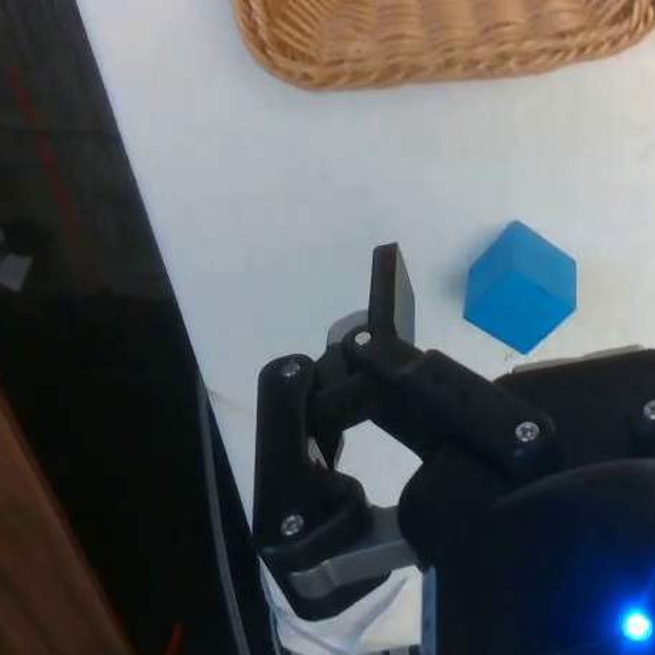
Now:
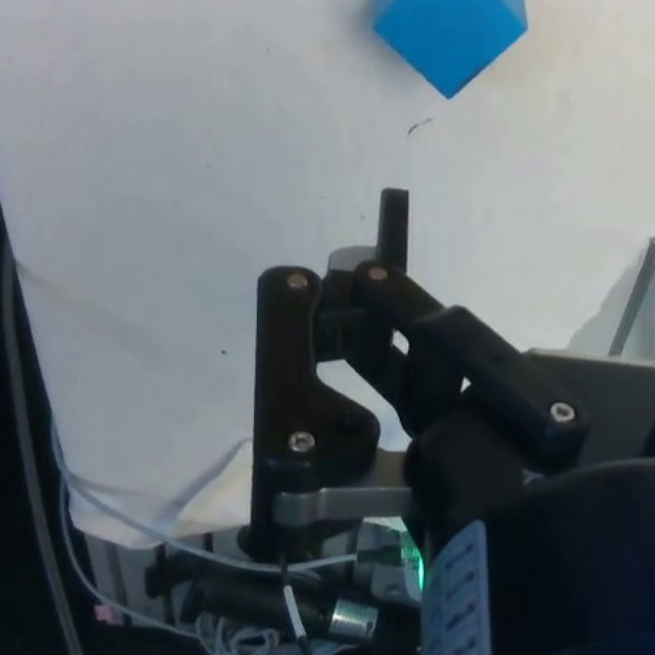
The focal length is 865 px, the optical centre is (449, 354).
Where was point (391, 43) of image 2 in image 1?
[478, 324]
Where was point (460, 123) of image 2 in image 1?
[544, 348]
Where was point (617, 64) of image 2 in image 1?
out of view
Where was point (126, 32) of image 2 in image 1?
[297, 315]
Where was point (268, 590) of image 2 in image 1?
out of view
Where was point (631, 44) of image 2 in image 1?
out of view
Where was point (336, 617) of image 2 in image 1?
out of view
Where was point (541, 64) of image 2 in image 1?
[601, 306]
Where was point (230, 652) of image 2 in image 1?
out of view
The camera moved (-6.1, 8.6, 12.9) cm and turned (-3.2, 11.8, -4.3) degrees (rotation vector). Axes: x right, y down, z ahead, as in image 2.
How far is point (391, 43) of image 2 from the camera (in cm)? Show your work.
Same point in image 1: (478, 324)
Lens distortion: small
With the camera's turn undone = (478, 324) rotated by (3.2, -11.8, 4.3) degrees = (302, 270)
Shift in y = 270 − 43 = 227 px
Pixels from centre = 270 − 354 = -84 px
Depth = (focal length × move down − pixels from centre × move ahead) / shift = (865 × 8.6 − (-84) × 12.9) / 227 = (7439 − (-1083.6)) / 227 = 8522.6 / 227 = 37.5 cm
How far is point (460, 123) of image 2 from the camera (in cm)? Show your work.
Same point in image 1: (544, 348)
Lens distortion: small
With the camera's turn undone = (544, 348) rotated by (3.2, -11.8, 4.3) degrees = (367, 300)
Shift in y = 300 − 123 = 177 px
Pixels from centre = 300 − 354 = -54 px
Depth = (focal length × move down − pixels from centre × move ahead) / shift = (865 × 8.6 − (-54) × 12.9) / 177 = (7439 − (-696.6)) / 177 = 8135.6 / 177 = 46.0 cm
